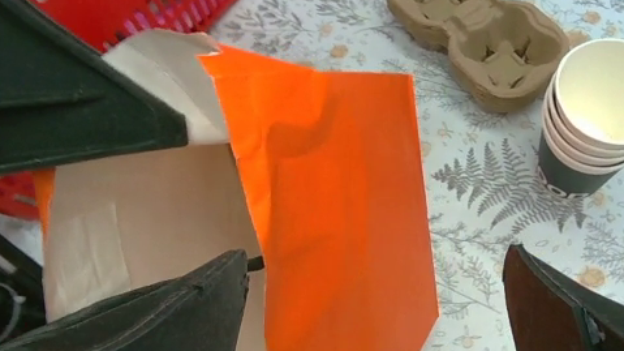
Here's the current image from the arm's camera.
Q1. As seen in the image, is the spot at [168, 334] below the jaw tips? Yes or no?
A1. Yes

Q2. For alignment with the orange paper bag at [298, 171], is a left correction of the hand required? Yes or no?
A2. Yes

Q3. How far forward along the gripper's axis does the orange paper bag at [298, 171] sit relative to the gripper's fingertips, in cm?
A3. 5.2 cm

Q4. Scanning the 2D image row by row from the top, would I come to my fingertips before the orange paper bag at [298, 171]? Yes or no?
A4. No

